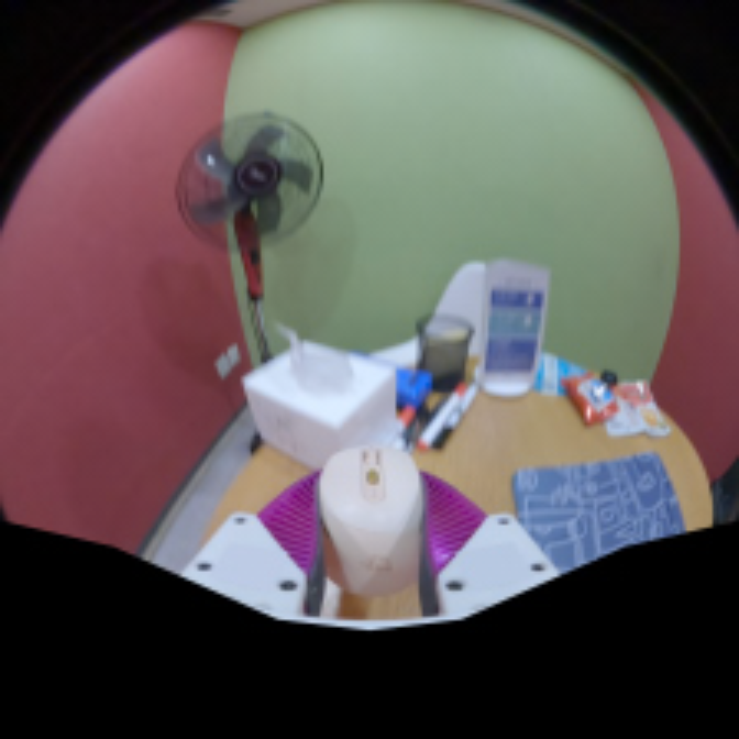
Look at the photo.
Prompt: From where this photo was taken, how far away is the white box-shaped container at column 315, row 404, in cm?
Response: approximately 28.2 centimeters

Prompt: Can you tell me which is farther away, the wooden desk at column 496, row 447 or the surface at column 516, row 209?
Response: the surface at column 516, row 209

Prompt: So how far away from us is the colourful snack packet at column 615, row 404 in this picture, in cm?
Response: approximately 34.3 centimeters

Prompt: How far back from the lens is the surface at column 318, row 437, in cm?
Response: approximately 28.2 centimeters

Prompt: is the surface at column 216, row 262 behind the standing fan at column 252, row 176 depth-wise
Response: yes

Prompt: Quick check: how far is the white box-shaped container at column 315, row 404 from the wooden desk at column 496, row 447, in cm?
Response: approximately 23.5 centimeters

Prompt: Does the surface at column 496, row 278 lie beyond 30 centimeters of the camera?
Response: yes

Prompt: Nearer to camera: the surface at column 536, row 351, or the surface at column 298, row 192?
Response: the surface at column 536, row 351

